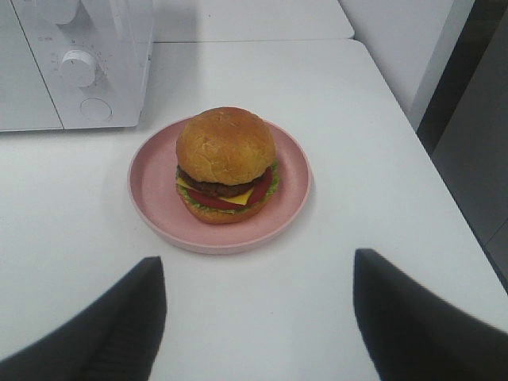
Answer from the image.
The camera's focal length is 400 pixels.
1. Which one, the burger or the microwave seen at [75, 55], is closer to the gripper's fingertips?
The burger
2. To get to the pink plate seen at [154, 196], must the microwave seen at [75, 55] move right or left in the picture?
Right
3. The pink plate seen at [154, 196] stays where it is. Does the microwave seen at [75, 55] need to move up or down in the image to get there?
Down
